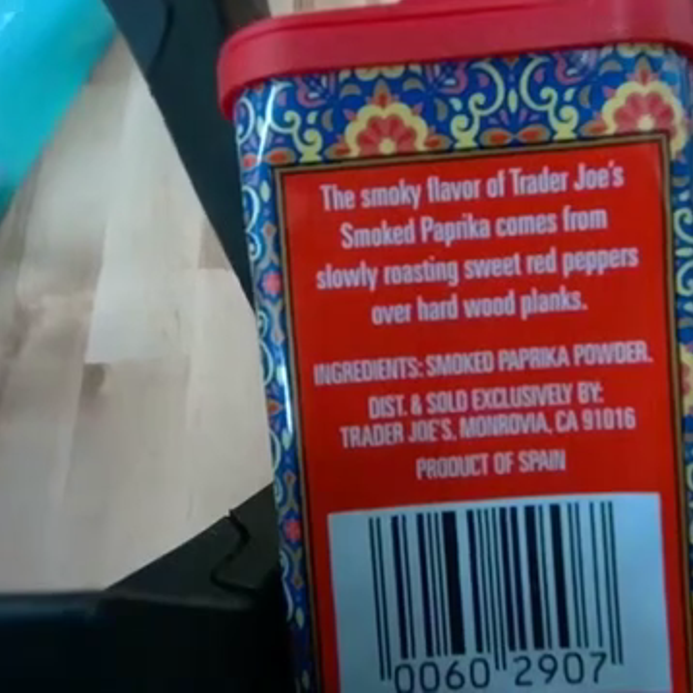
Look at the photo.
fingertip-to-red smoked-paprika tin at pixel (467, 128) distance: 6.5 centimeters
the barcode at pixel (500, 595) separation from fingertips: 5.0 centimeters
